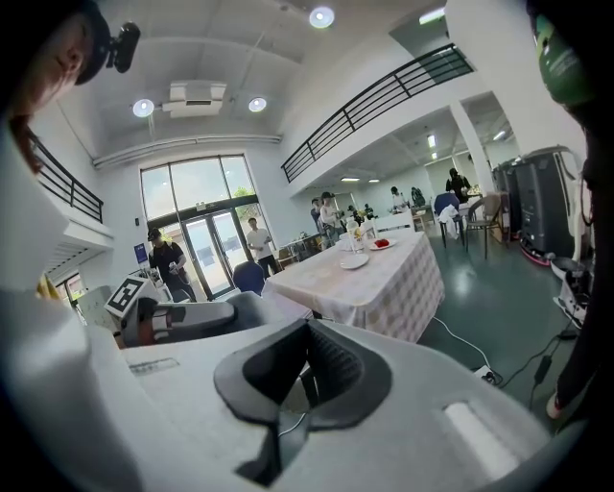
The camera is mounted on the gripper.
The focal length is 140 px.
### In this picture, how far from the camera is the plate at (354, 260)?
0.61 meters

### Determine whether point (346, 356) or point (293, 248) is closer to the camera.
point (346, 356)

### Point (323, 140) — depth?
3.56 meters

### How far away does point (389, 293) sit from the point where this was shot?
0.36 meters

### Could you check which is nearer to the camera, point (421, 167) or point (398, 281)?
point (398, 281)

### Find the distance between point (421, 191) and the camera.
3.83 meters

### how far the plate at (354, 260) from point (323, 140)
4.25 meters

